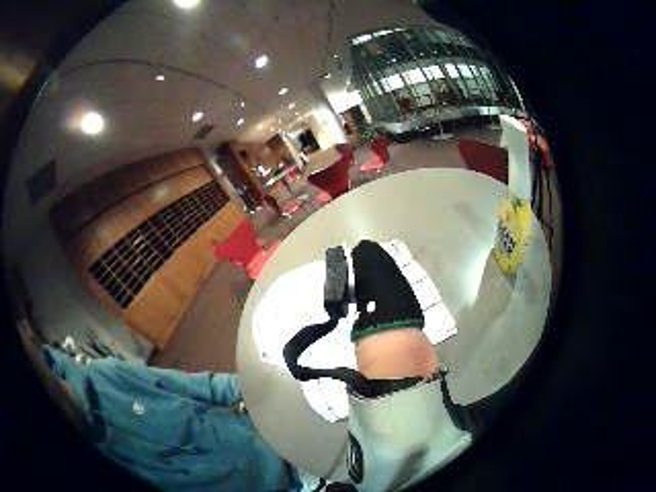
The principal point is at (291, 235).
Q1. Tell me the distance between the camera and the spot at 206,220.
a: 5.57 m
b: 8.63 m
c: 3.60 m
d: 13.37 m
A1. c

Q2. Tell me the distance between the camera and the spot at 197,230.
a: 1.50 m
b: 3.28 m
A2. b

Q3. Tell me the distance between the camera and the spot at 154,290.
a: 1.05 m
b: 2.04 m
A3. b

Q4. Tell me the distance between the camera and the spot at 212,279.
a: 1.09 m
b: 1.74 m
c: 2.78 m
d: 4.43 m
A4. c

